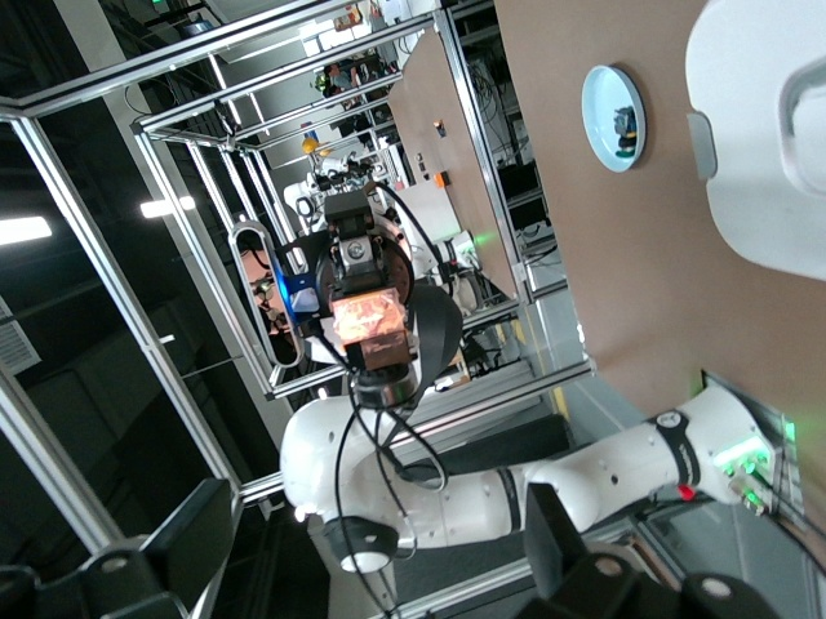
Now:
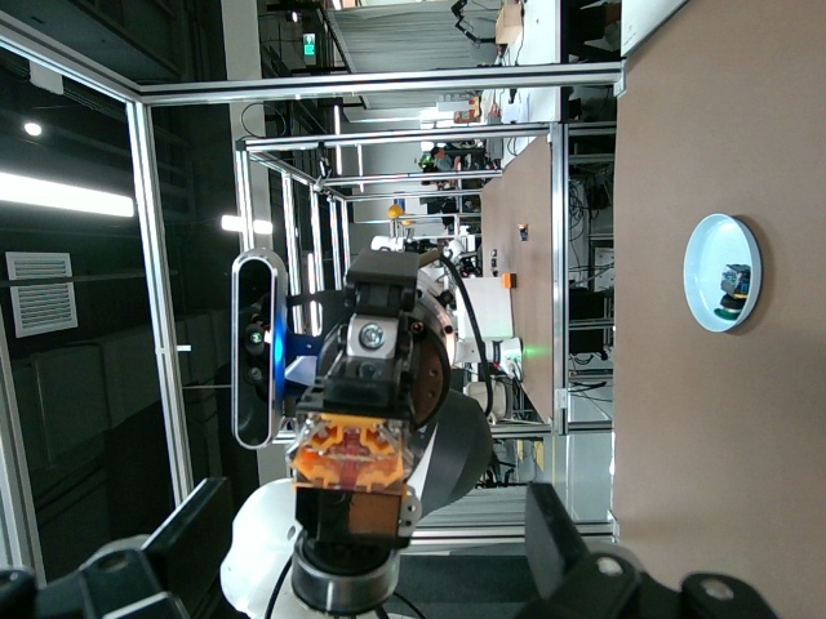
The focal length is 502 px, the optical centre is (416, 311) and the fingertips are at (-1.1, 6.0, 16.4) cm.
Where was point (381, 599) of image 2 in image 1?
[411, 394]
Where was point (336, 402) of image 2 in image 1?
[351, 291]
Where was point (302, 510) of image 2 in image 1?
[353, 358]
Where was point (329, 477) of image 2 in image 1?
[362, 333]
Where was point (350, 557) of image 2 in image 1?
[387, 375]
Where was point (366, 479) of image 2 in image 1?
[382, 327]
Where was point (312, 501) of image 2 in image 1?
[357, 349]
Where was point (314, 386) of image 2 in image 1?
[335, 292]
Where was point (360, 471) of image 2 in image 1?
[378, 324]
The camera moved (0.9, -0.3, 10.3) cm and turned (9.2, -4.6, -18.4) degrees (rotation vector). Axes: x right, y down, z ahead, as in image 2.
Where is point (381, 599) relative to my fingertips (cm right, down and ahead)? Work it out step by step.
Same point in image 1: (411, 394)
Lens distortion: small
Without the rotation = (411, 394) rotated by (-9.2, 4.6, 18.4) degrees = (411, 479)
Disparity in y = 479 - 599 = -120 px
Pixels from centre = 479 - 311 = 168 px
Depth = (focal length * move down - pixels from centre * move ahead) / disparity = (502 * (-0.3) - 168 * 10.3) / (-120) = (-150.6 - 1730.4) / (-120) = -1881 / (-120) = 15.7 cm
Right of the camera = (x - centre x) * depth / focal length = (381 - 416) * 15.7 / 502 = -1.1 cm
Down from the camera = (y - centre y) * depth / focal length = (599 - 311) * 15.7 / 502 = 9.0 cm
From the fingertips = (right, down, depth) - fingertips = (-1.1, 9.0, 15.7) - (-1.1, 6.0, 16.4) = (0.0, 3.0, -0.7) cm
Between the fingers? no
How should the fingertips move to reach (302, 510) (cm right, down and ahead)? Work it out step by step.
Same point in image 1: (353, 358)
Lens distortion: small
Without the rotation = (353, 358) rotated by (-9.2, 4.6, 18.4) degrees = (367, 423)
Disparity in y = 423 - 510 = -87 px
Pixels from centre = 423 - 311 = 112 px
Depth = (focal length * move down - pixels from centre * move ahead) / disparity = (502 * (-0.3) - 112 * 10.3) / (-87) = (-150.6 - 1153.6) / (-87) = -1304.2 / (-87) = 15.0 cm
Right of the camera = (x - centre x) * depth / focal length = (302 - 416) * 15.0 / 502 = -3.4 cm
Down from the camera = (y - centre y) * depth / focal length = (510 - 311) * 15.0 / 502 = 5.9 cm
From the fingertips = (right, down, depth) - fingertips = (-3.4, 5.9, 15.0) - (-1.1, 6.0, 16.4) = (-2.3, -0.1, -1.4) cm
Between the fingers? maybe
